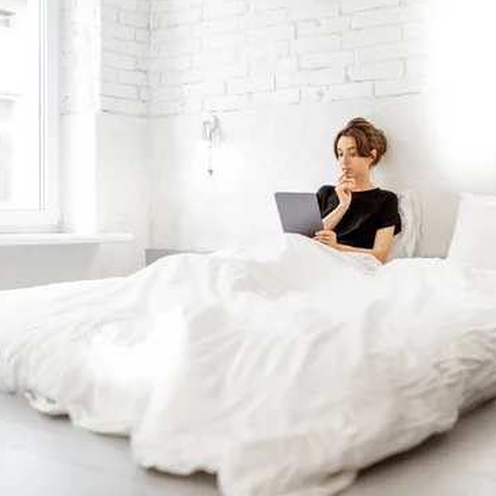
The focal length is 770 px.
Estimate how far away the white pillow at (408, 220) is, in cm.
350.0
